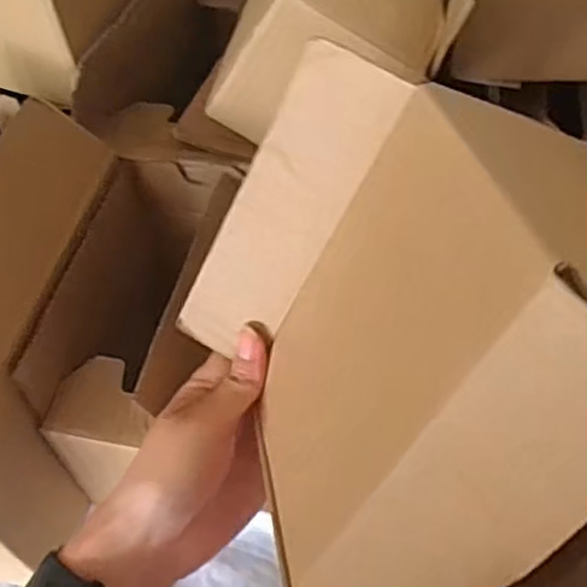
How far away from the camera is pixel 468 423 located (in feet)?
0.765

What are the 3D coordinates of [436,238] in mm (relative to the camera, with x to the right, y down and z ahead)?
(51, -20, 264)

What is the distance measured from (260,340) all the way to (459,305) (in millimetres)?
142

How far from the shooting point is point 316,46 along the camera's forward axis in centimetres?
29.2

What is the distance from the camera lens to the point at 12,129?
1.382ft

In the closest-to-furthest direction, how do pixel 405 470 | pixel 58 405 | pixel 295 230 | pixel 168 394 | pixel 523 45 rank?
1. pixel 405 470
2. pixel 295 230
3. pixel 168 394
4. pixel 58 405
5. pixel 523 45

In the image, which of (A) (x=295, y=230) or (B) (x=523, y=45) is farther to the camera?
(B) (x=523, y=45)

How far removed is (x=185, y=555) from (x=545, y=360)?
0.214 meters

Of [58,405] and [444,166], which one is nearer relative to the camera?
[444,166]

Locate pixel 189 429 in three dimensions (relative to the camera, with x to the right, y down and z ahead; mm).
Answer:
(-49, 63, 350)

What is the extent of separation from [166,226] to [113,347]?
90mm

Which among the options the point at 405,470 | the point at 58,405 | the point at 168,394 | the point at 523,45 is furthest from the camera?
the point at 523,45

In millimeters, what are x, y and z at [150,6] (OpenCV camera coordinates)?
(-102, -203, 500)

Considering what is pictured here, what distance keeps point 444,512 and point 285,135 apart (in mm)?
165

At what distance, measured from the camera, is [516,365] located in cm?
21.7

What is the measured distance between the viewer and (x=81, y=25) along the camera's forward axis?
0.472 m

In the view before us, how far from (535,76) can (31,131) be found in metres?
0.327

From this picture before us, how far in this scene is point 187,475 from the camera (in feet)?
1.133

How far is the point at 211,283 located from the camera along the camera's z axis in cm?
36.5

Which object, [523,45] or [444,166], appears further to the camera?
[523,45]

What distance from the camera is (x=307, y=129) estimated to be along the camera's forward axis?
0.313 meters

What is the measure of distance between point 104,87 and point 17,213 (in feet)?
0.386

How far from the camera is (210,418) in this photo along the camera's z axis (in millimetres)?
350
